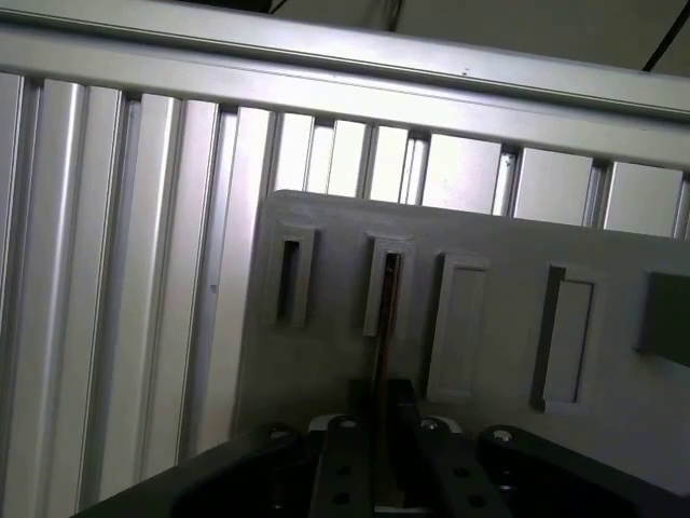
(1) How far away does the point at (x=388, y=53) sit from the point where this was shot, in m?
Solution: 0.172 metres.
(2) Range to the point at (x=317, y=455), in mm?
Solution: 106 millimetres.
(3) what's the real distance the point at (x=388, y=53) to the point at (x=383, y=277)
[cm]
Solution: 9.1 centimetres.
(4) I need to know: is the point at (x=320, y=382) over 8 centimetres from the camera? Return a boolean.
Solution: True
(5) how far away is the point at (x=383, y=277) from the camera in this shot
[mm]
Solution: 161 millimetres.
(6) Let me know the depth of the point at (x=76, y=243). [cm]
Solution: 17.5 centimetres.
